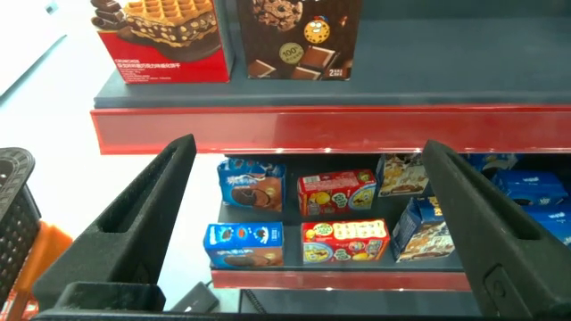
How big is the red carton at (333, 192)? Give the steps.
Real span ≈ 15.0 cm
Endpoints: (298, 196), (375, 188)
Span in the image = √((375 − 298)² + (196 − 188)²) = 77 px
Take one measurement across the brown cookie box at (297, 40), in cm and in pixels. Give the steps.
Real span ≈ 8.6 cm
Endpoints: (243, 40), (356, 40)
Span in the image = 356 − 243 = 113 px
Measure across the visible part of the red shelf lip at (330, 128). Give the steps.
Real span ≈ 3.9 cm
Endpoints: (330, 106), (331, 151)
Span in the image = √((331 − 330)² + (151 − 106)²) = 45 px
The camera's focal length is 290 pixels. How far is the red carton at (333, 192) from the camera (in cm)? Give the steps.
Depth = focal length × real span ÷ span in the image = 290 × 15.0 ÷ 77 = 56.5 cm
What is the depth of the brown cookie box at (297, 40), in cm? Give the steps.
Depth = focal length × real span ÷ span in the image = 290 × 8.6 ÷ 113 = 22.1 cm
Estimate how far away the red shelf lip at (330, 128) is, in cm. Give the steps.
Depth = focal length × real span ÷ span in the image = 290 × 3.9 ÷ 45 = 25.1 cm
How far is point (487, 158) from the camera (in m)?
0.547
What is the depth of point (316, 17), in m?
0.207
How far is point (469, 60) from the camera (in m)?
0.259
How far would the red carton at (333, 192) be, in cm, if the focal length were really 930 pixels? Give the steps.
Depth = focal length × real span ÷ span in the image = 930 × 15.0 ÷ 77 = 181.2 cm
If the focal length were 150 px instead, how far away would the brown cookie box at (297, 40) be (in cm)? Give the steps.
Depth = focal length × real span ÷ span in the image = 150 × 8.6 ÷ 113 = 11.4 cm
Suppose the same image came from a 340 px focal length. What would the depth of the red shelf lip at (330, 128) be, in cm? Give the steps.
Depth = focal length × real span ÷ span in the image = 340 × 3.9 ÷ 45 = 29.5 cm
